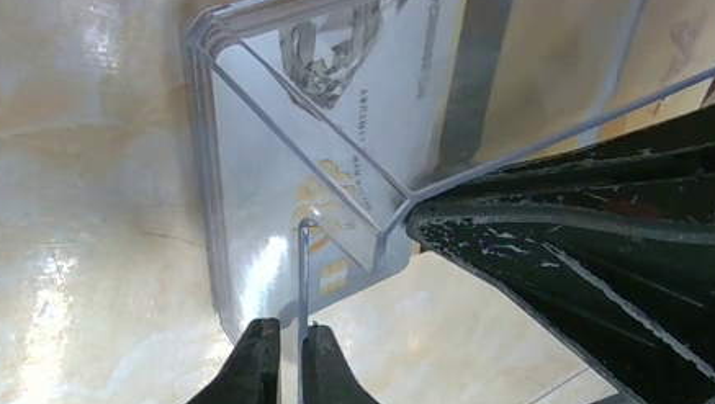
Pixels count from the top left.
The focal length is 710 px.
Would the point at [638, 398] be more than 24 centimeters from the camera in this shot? No.
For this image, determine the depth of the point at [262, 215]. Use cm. About 16.5 centimeters.
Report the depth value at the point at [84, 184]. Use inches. About 5.4 inches.
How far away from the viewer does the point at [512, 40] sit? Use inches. About 7.2 inches.
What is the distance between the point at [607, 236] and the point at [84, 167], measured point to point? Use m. About 0.109 meters.
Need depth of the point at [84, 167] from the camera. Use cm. About 13.4 centimeters.
